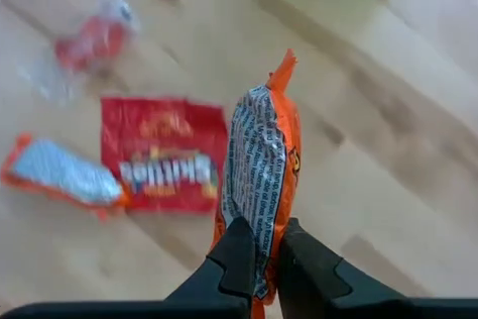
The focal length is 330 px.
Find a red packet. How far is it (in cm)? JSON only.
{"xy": [163, 132], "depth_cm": 20.6}
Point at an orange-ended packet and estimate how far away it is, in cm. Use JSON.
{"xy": [264, 150], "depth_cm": 9.2}
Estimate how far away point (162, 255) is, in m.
0.208
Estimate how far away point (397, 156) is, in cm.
21.7
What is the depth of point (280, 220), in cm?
9.2
